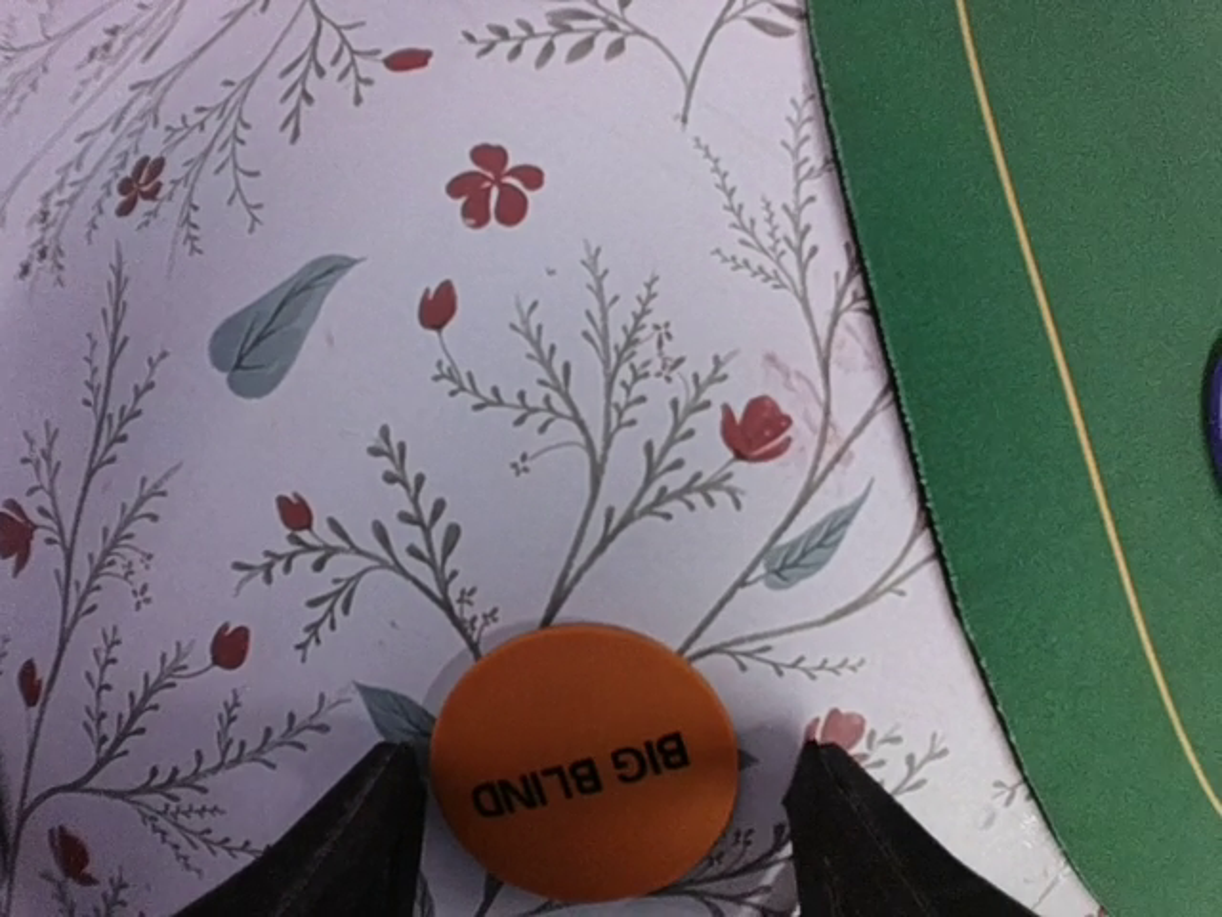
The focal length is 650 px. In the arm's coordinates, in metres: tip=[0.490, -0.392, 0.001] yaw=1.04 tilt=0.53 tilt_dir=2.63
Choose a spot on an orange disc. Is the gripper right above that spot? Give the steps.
Orange disc: pixel (583, 768)
Where the gripper would land: (607, 779)
Gap right in the image ≈ -0.004 m
Gap up in the image ≈ 0.002 m
Image right, in the arm's axes = (cos(yaw), sin(yaw)) = (cos(1.04), sin(1.04)) = (0.506, 0.862)
Image up, in the arm's axes = (-sin(yaw), cos(yaw)) = (-0.862, 0.506)
Move = gap right * image right + gap up * image up = -0.004 * (0.506, 0.862) + 0.002 * (-0.862, 0.506) = (-0.004, -0.002) m
Goal = tip + move = (0.490, -0.392) + (-0.004, -0.002) = (0.486, -0.394) m
Length of the move = sqrt((-0.004)^2 + (-0.002)^2) = 0.004 m
Lined up (within 0.02 m)? 0.004 < 0.02, so yes
